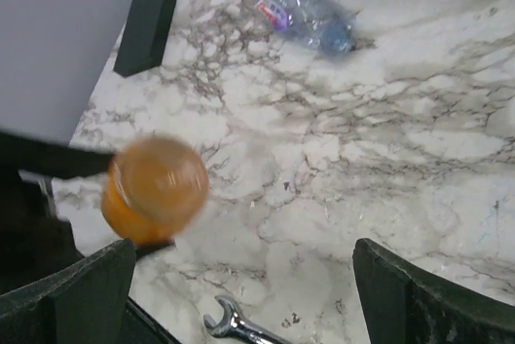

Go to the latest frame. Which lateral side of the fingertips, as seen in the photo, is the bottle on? left
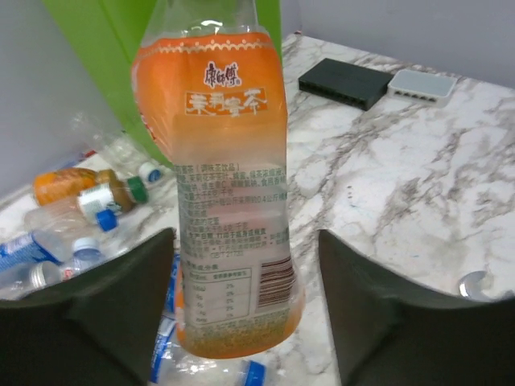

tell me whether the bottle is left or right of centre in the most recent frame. left
